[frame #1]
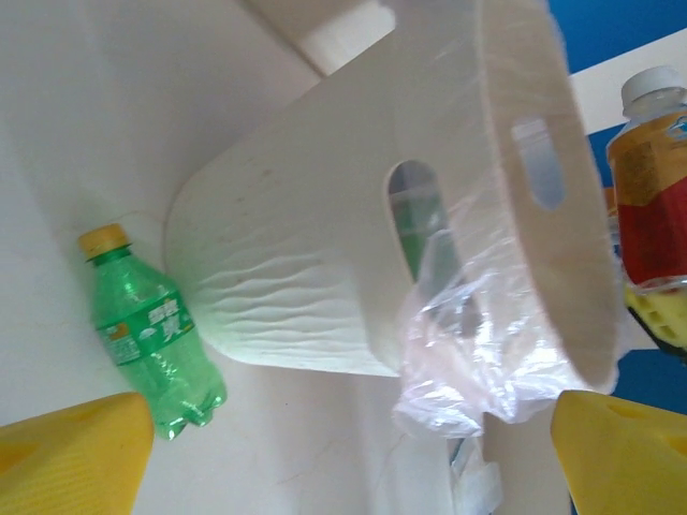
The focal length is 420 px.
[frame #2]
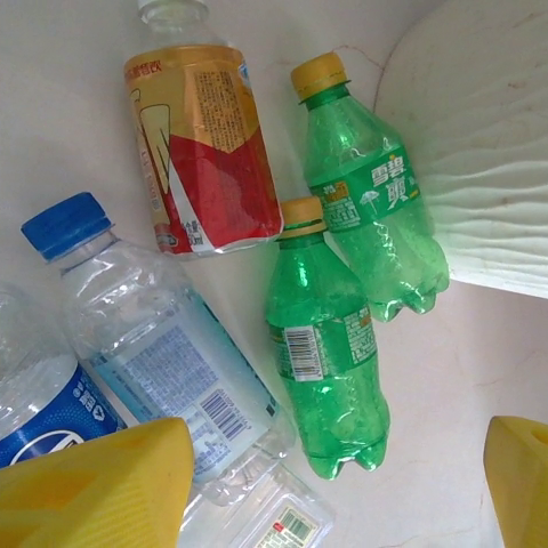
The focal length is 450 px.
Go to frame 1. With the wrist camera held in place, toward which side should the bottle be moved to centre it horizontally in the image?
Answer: Right
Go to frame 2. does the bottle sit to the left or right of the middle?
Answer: Right
